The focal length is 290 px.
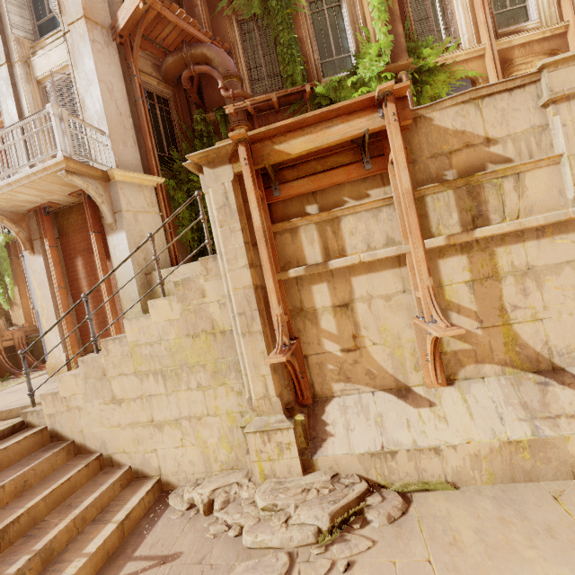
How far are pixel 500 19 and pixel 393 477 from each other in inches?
496

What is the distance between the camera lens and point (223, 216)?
12.2 feet

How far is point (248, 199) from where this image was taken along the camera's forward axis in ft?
11.7

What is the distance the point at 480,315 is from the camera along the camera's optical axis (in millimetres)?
3586

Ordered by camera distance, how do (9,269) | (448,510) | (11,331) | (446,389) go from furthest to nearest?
(9,269), (11,331), (446,389), (448,510)

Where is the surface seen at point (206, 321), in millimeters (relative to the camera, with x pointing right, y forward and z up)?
(-1170, 4137, -485)

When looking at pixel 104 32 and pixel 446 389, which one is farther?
pixel 104 32

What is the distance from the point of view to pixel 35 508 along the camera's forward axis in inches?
140

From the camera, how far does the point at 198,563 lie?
9.98 feet

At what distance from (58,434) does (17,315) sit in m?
11.4

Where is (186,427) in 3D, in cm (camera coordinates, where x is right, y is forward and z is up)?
(-150, 428, -208)

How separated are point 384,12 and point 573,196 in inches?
328

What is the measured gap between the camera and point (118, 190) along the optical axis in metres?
6.76

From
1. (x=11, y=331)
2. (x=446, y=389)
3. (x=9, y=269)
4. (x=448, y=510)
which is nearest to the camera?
(x=448, y=510)

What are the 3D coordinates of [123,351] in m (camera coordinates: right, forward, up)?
(-2.51, 4.40, -0.98)

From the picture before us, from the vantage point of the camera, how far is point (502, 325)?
3547mm

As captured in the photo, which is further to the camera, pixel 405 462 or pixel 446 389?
pixel 446 389

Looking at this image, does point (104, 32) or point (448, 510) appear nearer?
point (448, 510)

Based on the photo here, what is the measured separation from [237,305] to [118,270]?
15.4ft

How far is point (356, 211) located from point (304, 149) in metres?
1.02

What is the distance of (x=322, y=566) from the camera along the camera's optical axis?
2721mm

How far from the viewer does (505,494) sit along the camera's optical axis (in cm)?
311

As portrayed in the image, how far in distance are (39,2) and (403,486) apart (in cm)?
1383
